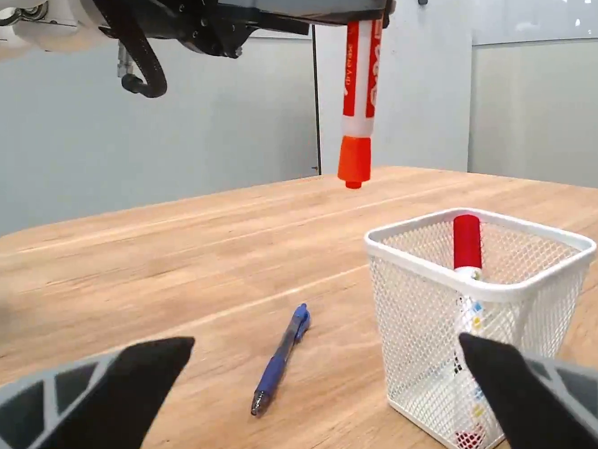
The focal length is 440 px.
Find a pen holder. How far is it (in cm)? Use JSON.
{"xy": [524, 298], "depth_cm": 17.8}
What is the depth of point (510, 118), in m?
2.716
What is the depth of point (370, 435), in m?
0.244
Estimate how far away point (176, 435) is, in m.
0.248
